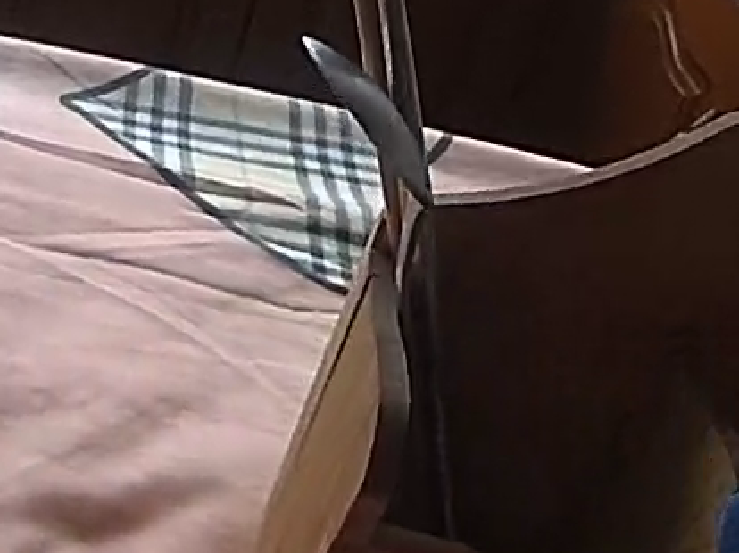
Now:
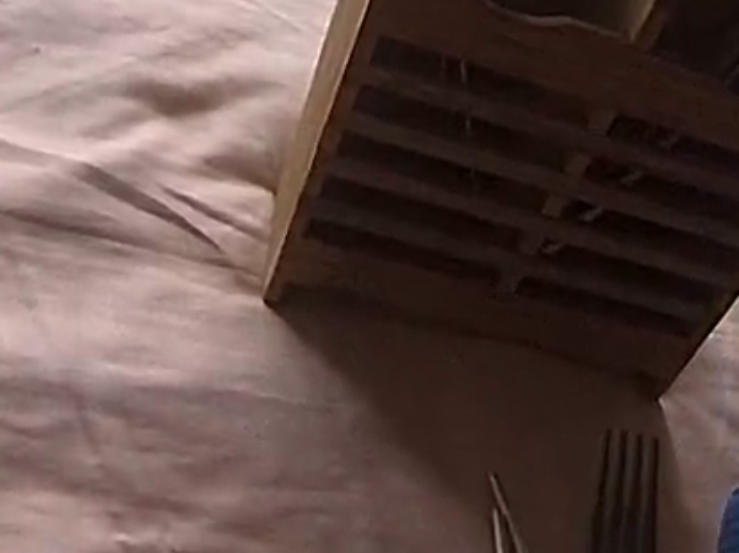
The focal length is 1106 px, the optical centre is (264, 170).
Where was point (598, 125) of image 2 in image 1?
out of view
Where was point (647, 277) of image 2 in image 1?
out of view
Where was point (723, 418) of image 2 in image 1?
out of view
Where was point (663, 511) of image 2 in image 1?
out of view
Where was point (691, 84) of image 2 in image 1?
out of view
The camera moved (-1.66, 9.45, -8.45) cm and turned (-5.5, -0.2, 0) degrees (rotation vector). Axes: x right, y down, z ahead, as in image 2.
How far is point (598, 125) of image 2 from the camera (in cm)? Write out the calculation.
Match in image 1: out of view, so can't triangulate
Depth ~ 28.9 cm
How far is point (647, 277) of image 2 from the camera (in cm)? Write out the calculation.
Match in image 1: out of view, so can't triangulate
Depth ~ 32.0 cm
